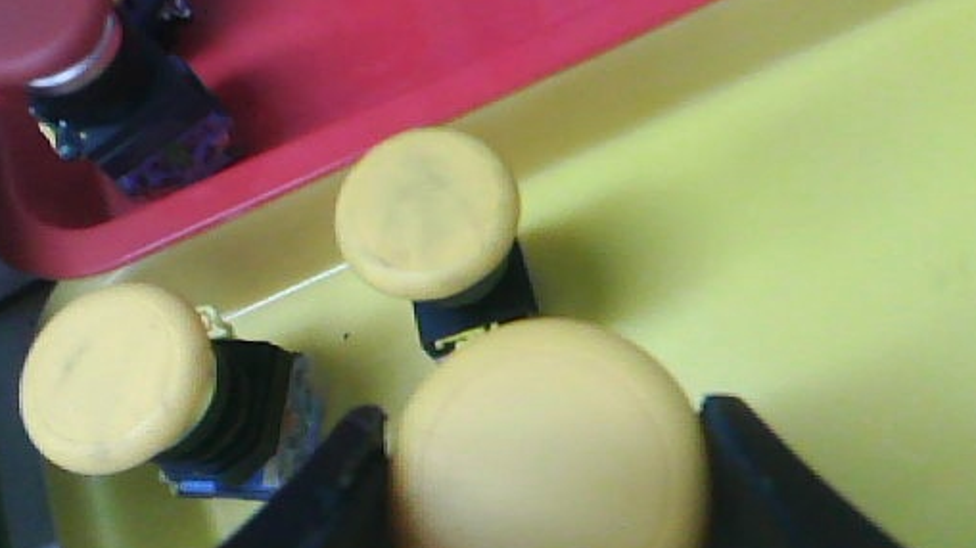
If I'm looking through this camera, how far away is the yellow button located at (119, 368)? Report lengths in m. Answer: 0.185 m.
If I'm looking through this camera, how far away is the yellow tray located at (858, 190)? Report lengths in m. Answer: 0.261 m.
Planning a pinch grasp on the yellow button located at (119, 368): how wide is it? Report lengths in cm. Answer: 3.8 cm.
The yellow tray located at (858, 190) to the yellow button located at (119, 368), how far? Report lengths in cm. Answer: 18.9 cm.
